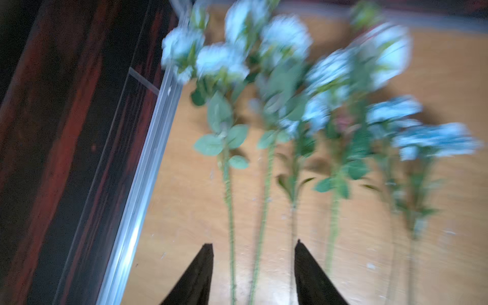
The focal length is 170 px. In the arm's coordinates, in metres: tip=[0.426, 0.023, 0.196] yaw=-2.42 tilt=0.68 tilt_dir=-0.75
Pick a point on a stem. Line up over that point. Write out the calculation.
Stem: pixel (255, 281)
Spot straight below the gripper: (259, 213)
Gap right in the picture ≈ -0.010 m
Gap up in the picture ≈ -0.093 m
Picture right, in the arm's axes = (cos(yaw), sin(yaw)) = (cos(-2.42), sin(-2.42)) = (-0.751, -0.661)
Picture up, in the arm's axes = (-sin(yaw), cos(yaw)) = (0.661, -0.751)
Move = gap right × picture right + gap up × picture up = -0.010 × (-0.751, -0.661) + (-0.093) × (0.661, -0.751) = (-0.054, 0.076) m
New position = tip + move = (0.426, 0.023) + (-0.054, 0.076) = (0.372, 0.099) m
Length of the move = √((-0.054)² + 0.076²) = 0.093 m
Lined up before moving (within 0.02 m)? 0.093 ≥ 0.02, so no
